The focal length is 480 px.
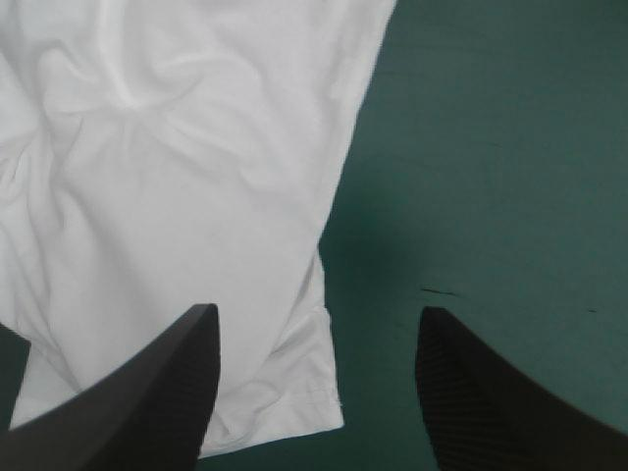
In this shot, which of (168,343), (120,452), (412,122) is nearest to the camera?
(120,452)

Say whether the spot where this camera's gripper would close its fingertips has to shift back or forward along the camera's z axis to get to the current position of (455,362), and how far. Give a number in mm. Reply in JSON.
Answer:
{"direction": "back", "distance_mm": 28}

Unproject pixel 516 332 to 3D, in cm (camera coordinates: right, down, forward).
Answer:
(10.3, 6.0, 24.6)

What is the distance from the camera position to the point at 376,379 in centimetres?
25.1

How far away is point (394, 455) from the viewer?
0.253m

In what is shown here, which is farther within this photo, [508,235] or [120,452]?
[508,235]

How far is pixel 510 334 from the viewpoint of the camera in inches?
9.69

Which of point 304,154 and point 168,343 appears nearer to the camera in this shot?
point 168,343

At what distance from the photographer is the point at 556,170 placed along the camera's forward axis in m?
0.239

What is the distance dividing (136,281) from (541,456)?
21.5cm

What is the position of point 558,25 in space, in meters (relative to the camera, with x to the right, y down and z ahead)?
(0.117, -0.090, 0.233)

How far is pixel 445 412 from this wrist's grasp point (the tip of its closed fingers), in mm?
35

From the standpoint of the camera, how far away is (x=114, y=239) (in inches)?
9.58

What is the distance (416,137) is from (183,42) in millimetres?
126

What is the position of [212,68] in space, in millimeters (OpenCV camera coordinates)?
(-50, -72, 243)

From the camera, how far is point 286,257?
0.249m

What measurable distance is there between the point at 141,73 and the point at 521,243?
0.207 m

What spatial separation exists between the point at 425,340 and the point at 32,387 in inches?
9.04

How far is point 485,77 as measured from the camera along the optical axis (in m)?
0.237

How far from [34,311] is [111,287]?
4.0 cm

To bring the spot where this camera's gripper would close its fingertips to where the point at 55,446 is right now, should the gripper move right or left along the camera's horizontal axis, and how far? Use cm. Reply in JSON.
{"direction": "left", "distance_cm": 3.4}

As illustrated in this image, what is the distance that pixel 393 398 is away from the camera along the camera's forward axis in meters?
0.251

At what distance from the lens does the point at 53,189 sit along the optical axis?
0.244m

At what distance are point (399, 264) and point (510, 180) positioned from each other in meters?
0.068

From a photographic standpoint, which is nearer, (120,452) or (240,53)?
(120,452)

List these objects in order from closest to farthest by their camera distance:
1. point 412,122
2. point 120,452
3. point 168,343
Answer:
point 120,452, point 168,343, point 412,122

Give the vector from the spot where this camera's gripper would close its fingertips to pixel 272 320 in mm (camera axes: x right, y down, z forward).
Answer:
(-22, 23, 127)
